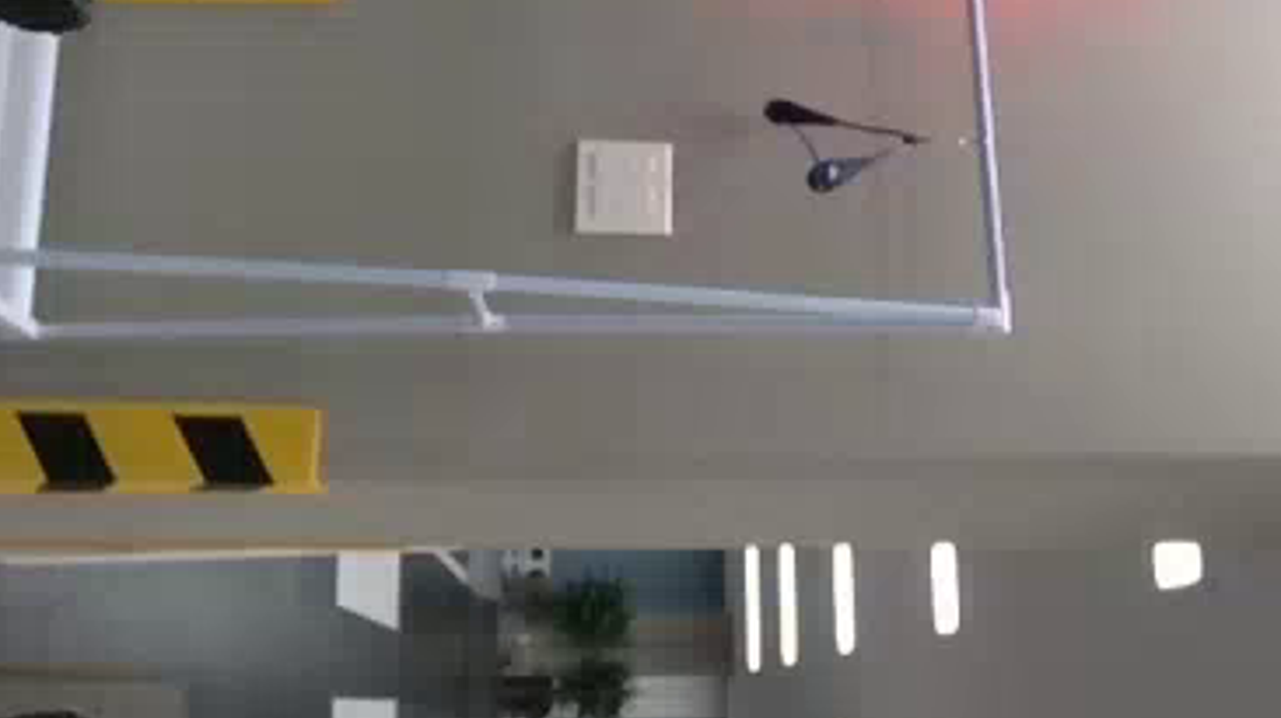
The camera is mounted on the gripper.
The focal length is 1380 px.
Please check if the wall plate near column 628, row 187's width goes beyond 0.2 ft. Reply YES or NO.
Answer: YES.
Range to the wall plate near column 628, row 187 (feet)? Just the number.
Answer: 5.6
